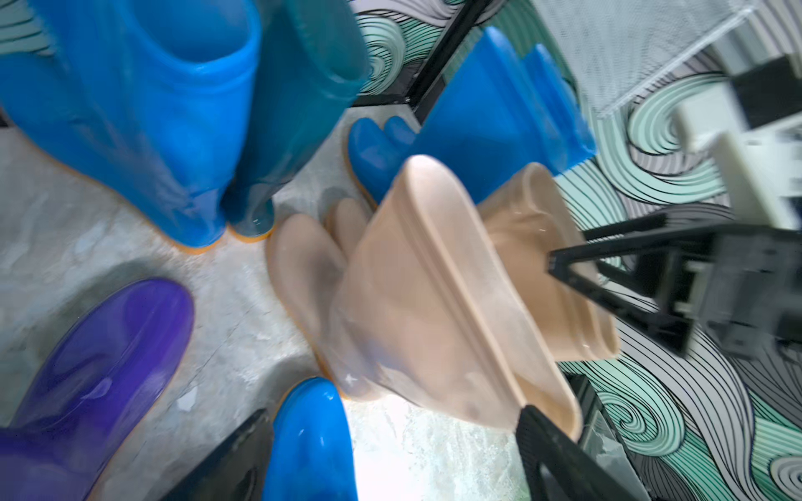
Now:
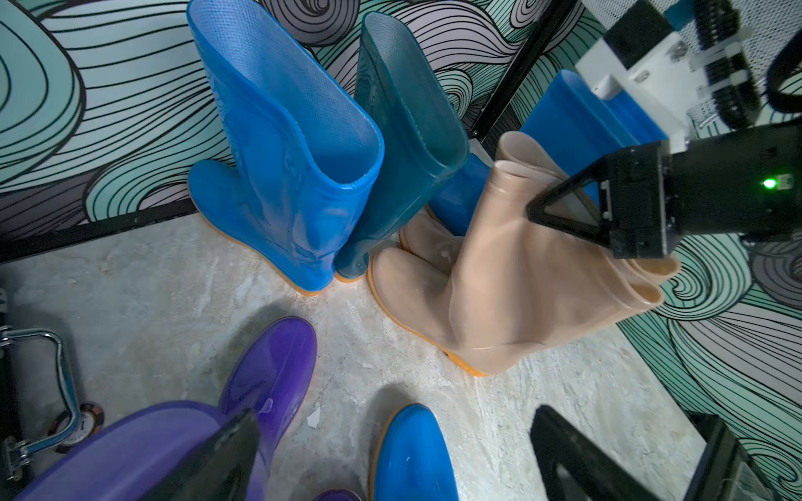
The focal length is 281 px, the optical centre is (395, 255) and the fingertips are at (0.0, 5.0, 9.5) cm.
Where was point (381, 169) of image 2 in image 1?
[258, 65]
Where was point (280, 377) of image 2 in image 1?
[130, 352]
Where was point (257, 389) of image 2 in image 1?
[89, 366]
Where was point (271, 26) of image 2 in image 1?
out of view
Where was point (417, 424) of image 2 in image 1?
[319, 396]
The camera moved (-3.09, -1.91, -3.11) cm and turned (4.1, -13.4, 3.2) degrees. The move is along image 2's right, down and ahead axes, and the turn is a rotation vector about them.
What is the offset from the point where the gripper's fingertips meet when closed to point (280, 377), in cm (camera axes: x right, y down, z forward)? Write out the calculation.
In image 1: (130, 352)
Lens distortion: small
With the camera's turn undone = (130, 352) rotated by (-4.1, 13.4, -3.2) degrees = (234, 368)
Disparity in x = 234 - 280 = -46 px
Pixels from centre = 234 - 395 = -161 px
Depth = (focal length · move right - pixels from centre · move ahead) / disparity = (281 · (-3.09) - (-161) · (-3.11)) / (-46) = (-868.29 - 500.71) / (-46) = -1369 / (-46) = 29.8 cm
Right of the camera ≈ -12.3 cm
Down from the camera ≈ 12.1 cm
From the fingertips = (right, down, depth) - fingertips = (-12.3, 12.1, 29.8) - (0.0, 5.0, 9.5) = (-12.3, 7.1, 20.3) cm
Between the fingers? no
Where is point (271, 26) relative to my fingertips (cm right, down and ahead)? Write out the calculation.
In image 1: out of view, so can't triangulate
Estimated depth ≈ 18.5 cm
Right of the camera ≈ -8.2 cm
Down from the camera ≈ -14.2 cm
From the fingertips = (right, down, depth) - fingertips = (-8.2, -14.2, 18.5) - (0.0, 5.0, 9.5) = (-8.2, -19.2, 9.0) cm
Between the fingers? no
